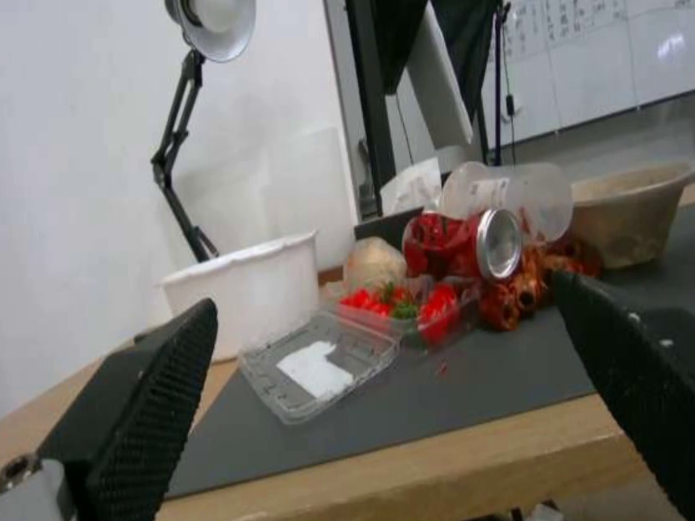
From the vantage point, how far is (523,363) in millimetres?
305

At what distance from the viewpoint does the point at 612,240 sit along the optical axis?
407 millimetres

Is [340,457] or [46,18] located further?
[46,18]

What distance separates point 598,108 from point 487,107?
69.8 cm

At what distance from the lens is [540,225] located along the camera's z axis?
385mm

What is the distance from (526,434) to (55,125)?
1.016 meters

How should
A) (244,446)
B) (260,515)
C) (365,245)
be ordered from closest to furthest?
(260,515) → (244,446) → (365,245)

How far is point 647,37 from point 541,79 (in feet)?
2.167

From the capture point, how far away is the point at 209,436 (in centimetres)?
32.8

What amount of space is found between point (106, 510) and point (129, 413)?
1.4cm

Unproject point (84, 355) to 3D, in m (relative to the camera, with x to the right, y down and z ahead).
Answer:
(-0.597, 0.163, 0.916)

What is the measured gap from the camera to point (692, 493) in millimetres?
72

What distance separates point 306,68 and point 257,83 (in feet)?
0.346

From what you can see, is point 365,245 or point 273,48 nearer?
point 365,245

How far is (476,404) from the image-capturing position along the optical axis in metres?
0.272

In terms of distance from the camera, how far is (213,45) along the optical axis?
0.576 meters

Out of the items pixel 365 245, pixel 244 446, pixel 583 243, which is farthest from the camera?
pixel 365 245

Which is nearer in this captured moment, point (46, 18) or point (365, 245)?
point (365, 245)

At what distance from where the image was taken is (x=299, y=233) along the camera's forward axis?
83.8cm

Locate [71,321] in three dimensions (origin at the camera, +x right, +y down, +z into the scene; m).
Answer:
(-0.622, 0.104, 0.909)

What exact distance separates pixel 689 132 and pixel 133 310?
11.802 feet

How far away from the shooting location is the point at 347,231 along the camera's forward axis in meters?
0.837

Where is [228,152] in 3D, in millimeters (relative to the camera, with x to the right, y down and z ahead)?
(-250, -169, 862)
